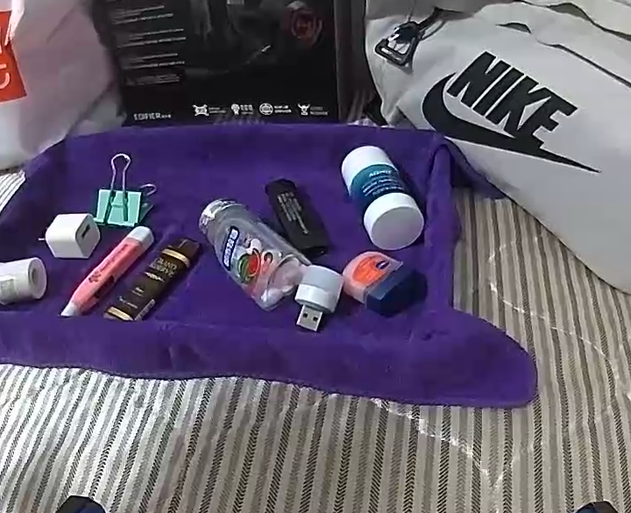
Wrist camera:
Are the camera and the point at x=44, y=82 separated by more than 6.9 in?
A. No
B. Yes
B
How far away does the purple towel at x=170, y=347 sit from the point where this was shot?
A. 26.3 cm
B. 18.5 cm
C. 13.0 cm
A
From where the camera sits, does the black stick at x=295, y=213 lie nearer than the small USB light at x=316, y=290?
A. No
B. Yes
A
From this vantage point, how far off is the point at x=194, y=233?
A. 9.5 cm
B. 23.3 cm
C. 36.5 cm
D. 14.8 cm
C
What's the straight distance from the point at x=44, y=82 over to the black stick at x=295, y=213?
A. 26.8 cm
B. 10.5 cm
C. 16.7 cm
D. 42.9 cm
A
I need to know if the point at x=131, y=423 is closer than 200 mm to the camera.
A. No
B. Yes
A
